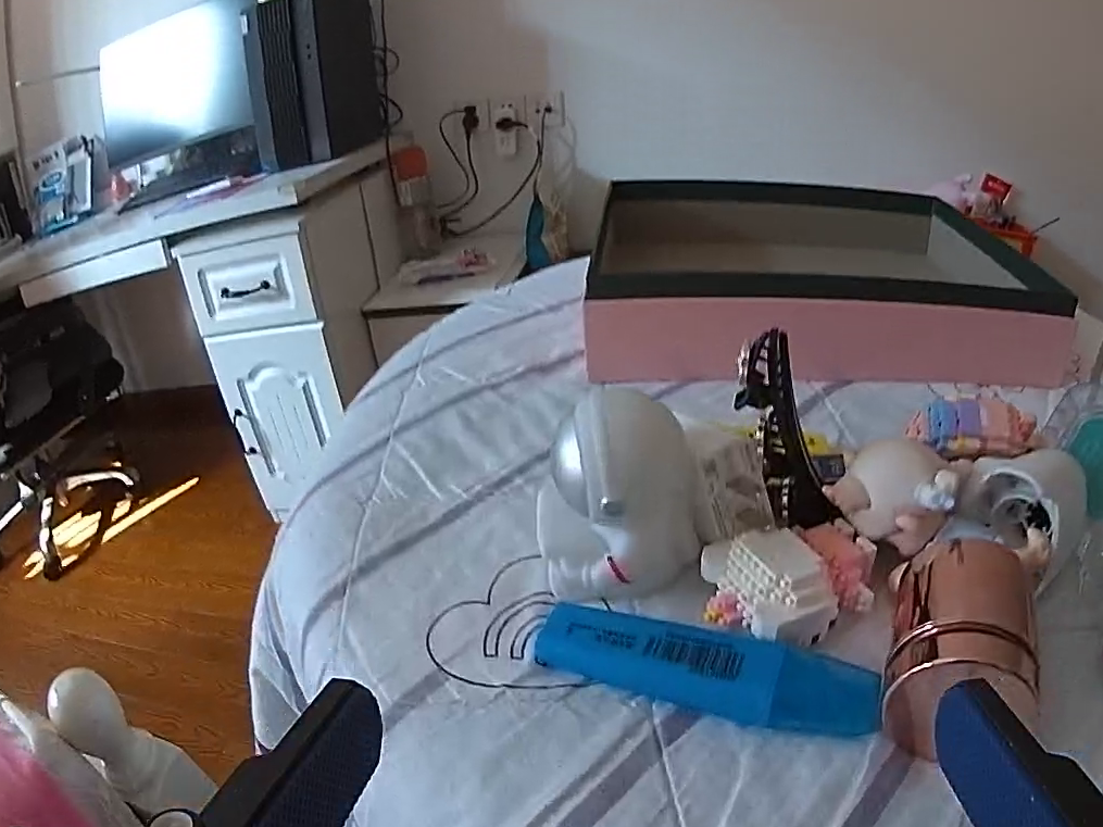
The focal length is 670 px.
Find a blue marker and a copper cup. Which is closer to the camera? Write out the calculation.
Blue marker: at (712, 668), depth ≈ 18.5 cm
Copper cup: at (968, 634), depth ≈ 16.0 cm
Compare the depths: 16.0 < 18.5
Closer to the camera: copper cup
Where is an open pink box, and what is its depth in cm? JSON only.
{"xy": [827, 318], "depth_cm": 33.0}
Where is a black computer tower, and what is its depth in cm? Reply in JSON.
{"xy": [321, 74], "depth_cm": 97.1}
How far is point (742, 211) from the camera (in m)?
0.516
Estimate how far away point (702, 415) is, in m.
0.320
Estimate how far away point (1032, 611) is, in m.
0.170
